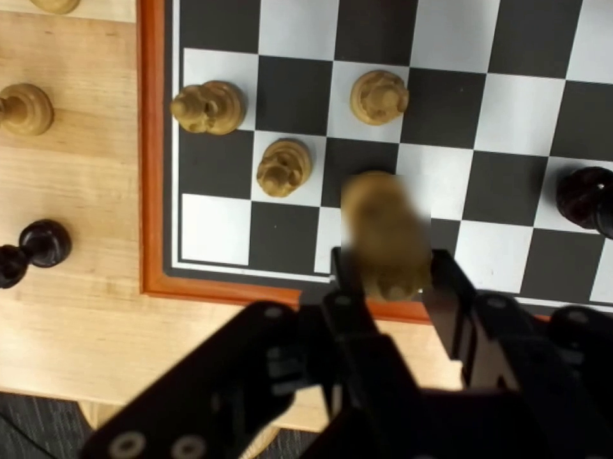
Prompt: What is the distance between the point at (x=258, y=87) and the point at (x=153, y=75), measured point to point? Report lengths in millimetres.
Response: Straight line: 61 millimetres.

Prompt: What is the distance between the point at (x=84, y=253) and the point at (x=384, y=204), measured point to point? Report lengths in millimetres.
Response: Straight line: 218 millimetres.

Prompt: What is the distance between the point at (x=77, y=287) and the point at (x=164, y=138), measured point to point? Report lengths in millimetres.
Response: Straight line: 127 millimetres.

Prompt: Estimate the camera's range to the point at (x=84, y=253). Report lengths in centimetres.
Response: Maybe 30.7 centimetres.

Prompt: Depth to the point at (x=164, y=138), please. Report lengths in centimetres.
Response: 26.3 centimetres.

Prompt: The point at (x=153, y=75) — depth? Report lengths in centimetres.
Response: 26.1 centimetres.

